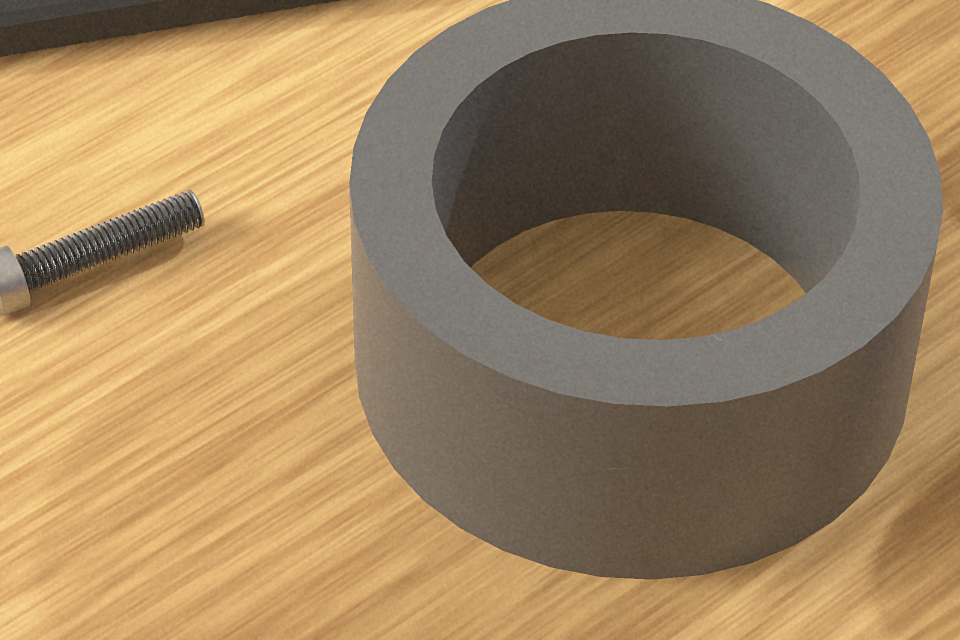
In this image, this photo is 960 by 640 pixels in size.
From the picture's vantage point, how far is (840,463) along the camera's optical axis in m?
0.517

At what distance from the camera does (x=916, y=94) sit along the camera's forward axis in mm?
604

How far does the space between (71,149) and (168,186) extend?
0.074 ft

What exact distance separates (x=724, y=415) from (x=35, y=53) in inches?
7.60

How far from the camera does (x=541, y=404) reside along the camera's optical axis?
491mm

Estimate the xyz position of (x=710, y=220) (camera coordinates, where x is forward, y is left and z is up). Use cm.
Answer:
(57.8, -4.5, 2.0)

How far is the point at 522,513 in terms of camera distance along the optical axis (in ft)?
1.689

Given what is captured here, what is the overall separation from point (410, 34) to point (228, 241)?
69mm

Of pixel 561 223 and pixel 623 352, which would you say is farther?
pixel 561 223

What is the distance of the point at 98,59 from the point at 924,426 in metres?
0.189

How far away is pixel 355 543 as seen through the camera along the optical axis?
526 millimetres

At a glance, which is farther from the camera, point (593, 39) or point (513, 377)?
point (593, 39)

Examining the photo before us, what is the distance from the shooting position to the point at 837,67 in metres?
0.540

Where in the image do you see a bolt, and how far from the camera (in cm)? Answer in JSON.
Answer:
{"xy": [94, 247], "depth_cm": 56.2}

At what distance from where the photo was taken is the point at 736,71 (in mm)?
546

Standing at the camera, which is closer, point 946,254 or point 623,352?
point 623,352

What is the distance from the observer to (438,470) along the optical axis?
1.712ft

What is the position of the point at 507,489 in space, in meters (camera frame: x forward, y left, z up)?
(0.512, -0.005, -0.030)
